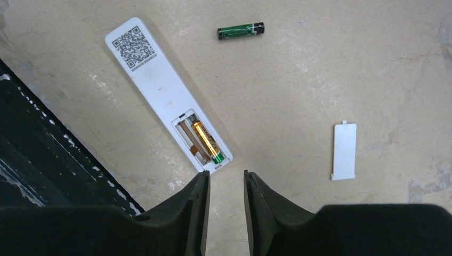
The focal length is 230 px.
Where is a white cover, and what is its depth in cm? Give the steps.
Pixel: (344, 151)
Edge pixels: (343, 179), (345, 120)
Size in pixels = √((345 − 343)² + (179 − 120)²) = 59 px
Actual size ≈ 6.4 cm
Distance = focal length × actual size ÷ size in pixels = 230 × 6.4 ÷ 59 = 24.9 cm
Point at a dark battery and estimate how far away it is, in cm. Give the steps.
Pixel: (240, 31)
Edge pixels: (217, 34), (264, 27)
Size in pixels = √((264 − 217)² + (34 − 27)²) = 48 px
Actual size ≈ 4.3 cm
Distance = focal length × actual size ÷ size in pixels = 230 × 4.3 ÷ 48 = 20.6 cm
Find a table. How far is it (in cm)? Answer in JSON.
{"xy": [299, 80], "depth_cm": 22.9}
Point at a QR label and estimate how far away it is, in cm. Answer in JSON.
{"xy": [133, 45], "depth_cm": 18.9}
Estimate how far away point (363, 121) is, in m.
0.243
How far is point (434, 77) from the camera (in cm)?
24.3
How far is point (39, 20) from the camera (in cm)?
19.9
